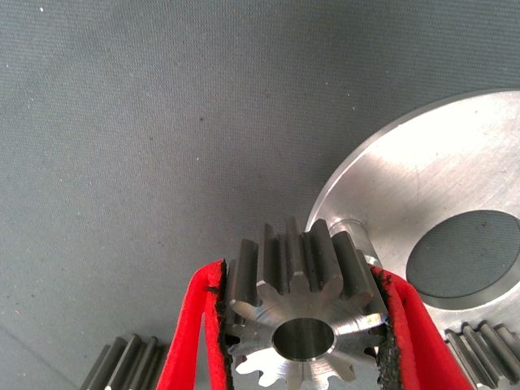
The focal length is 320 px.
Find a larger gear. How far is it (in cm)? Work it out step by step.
Location: (305, 316)
Edges: (227, 302), (384, 306)
Apparent size = sqrt((384 - 227)**2 + (306 - 302)**2) = 157 px
Actual size ~ 3.7 cm
Depth = focal length * actual size / apparent size = 320 * 3.7 / 157 = 7.5 cm
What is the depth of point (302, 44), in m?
0.10
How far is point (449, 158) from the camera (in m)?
0.11
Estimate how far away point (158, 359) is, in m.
0.16
